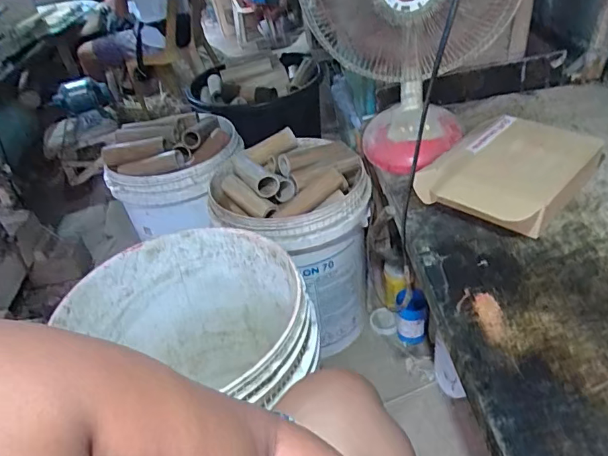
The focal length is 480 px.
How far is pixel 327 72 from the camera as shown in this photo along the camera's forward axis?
106.87 inches

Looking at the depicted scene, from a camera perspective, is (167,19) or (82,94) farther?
(167,19)

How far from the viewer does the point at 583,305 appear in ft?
2.31

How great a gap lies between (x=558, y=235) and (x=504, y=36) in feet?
1.92

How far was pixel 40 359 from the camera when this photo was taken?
9.99 inches

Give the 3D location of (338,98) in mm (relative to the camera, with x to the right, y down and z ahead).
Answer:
(123, -464, 1716)

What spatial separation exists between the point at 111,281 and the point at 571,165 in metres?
0.86

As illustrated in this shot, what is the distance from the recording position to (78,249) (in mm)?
1813

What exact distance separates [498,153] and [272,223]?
472mm

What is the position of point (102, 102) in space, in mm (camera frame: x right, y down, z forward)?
(-929, -580, 2213)

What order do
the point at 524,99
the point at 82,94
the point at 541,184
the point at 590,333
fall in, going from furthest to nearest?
the point at 82,94
the point at 524,99
the point at 541,184
the point at 590,333

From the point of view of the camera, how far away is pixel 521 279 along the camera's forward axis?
764mm

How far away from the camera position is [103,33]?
2.48 metres

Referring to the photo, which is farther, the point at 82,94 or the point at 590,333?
the point at 82,94

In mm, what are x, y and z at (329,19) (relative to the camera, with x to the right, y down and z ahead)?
(46, -386, 887)

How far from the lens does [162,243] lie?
3.036 feet

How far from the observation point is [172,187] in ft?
4.16

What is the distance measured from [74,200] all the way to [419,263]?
6.437 feet

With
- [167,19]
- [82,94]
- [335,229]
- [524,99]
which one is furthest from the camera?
[167,19]

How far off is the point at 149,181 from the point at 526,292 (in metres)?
0.94

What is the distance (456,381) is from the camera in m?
1.14

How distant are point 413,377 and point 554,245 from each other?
0.60 meters

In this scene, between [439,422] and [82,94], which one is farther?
[82,94]
